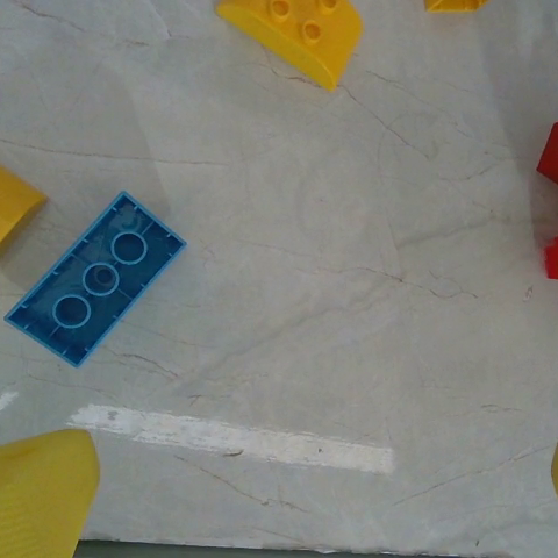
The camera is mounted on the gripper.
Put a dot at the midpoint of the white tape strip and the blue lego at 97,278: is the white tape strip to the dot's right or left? Right
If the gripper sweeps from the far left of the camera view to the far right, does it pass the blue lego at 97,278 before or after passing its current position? Before
